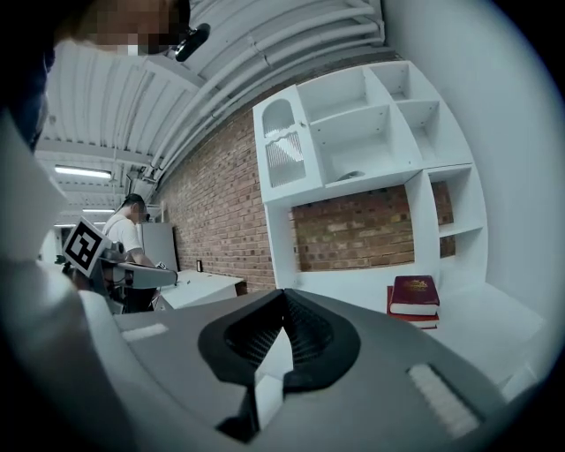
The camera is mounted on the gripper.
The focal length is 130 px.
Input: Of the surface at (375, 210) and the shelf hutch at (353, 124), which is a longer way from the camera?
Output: the surface at (375, 210)
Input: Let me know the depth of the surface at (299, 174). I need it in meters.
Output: 0.547 meters
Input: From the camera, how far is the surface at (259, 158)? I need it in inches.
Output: 25.1 inches
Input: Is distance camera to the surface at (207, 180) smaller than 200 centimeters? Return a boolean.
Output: true
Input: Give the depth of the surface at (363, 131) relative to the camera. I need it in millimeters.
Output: 565 millimeters
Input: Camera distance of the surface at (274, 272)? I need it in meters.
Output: 0.623 meters
